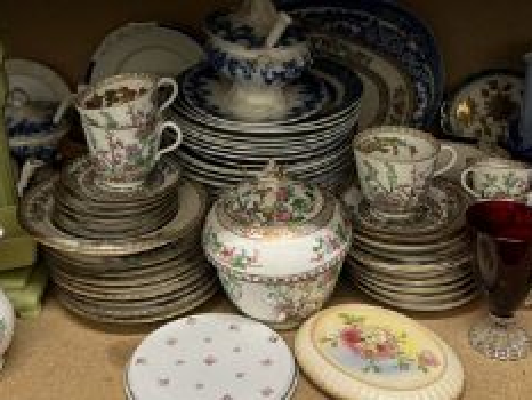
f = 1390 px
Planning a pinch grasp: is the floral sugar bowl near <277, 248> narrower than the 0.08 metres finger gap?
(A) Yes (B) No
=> (B) No
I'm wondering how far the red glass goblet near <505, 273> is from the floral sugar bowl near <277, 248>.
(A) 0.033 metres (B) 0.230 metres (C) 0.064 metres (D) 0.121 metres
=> (B) 0.230 metres
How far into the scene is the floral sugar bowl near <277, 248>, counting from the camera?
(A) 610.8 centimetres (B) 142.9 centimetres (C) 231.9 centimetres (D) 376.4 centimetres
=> (B) 142.9 centimetres
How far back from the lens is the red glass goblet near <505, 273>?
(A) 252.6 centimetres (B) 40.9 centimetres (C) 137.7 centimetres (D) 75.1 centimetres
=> (C) 137.7 centimetres
